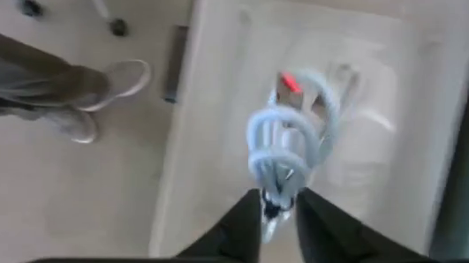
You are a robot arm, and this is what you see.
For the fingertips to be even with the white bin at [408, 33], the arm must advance 4.4 inches.
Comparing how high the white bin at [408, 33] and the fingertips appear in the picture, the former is higher.
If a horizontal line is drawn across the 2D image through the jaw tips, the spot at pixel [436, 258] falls below it.
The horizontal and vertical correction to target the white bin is 3.8 inches right and 2.4 inches up.
